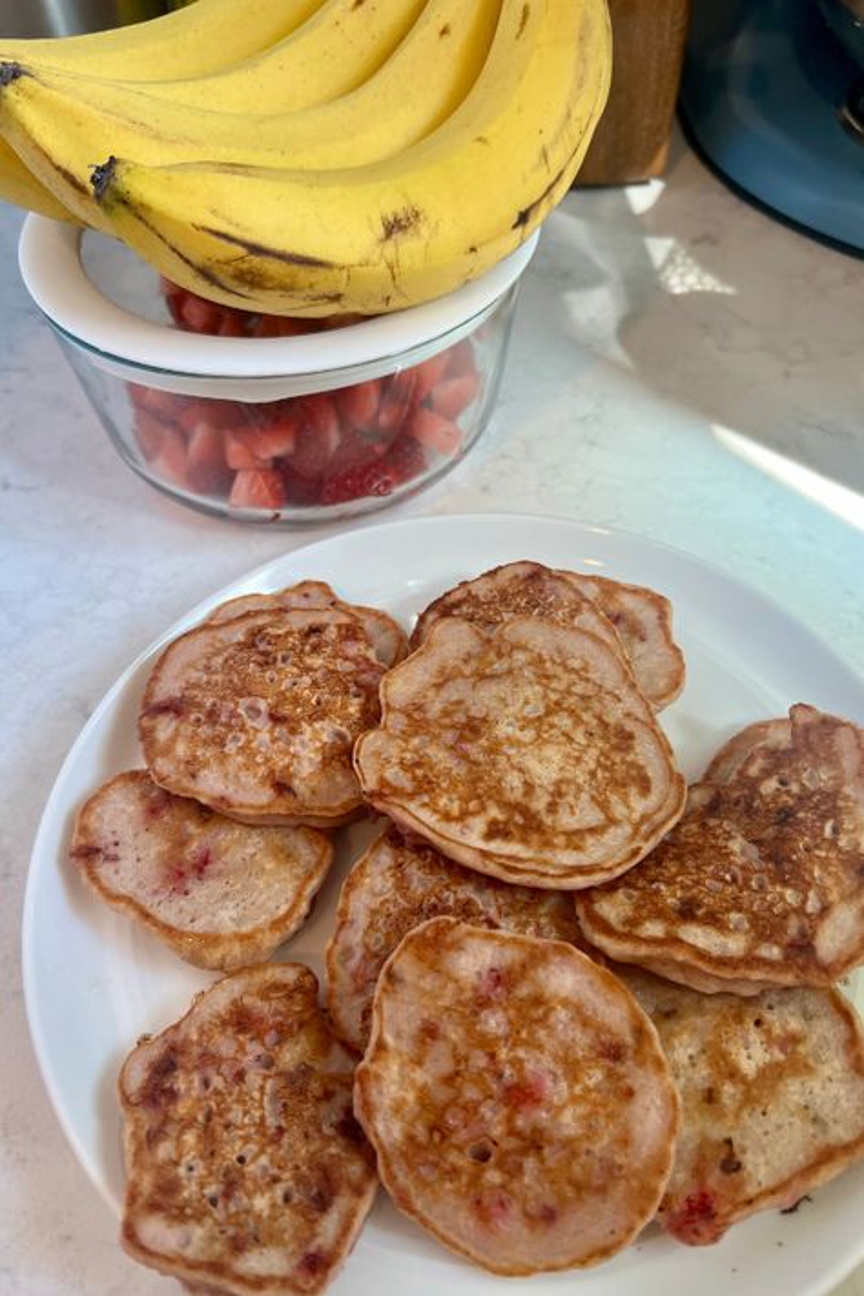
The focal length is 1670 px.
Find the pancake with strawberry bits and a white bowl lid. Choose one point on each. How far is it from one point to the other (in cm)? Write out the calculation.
Pancake with strawberry bits: at (514, 1098), depth ≈ 42.9 cm
White bowl lid: at (234, 354), depth ≈ 50.6 cm
Offset in the image plane ≈ 22.0 cm
Depth offset = 50.6 - 42.9 = 7.7 cm
Straight-line distance = √(offset in the image plane² + depth offset²) = √(22.0² + 7.7²) = 23.3 cm
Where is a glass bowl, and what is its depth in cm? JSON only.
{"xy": [272, 383], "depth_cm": 51.3}
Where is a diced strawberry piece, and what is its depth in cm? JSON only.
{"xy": [360, 483], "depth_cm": 57.7}
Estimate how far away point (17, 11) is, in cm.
66.5
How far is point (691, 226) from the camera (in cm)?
71.3
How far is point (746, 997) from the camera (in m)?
0.451
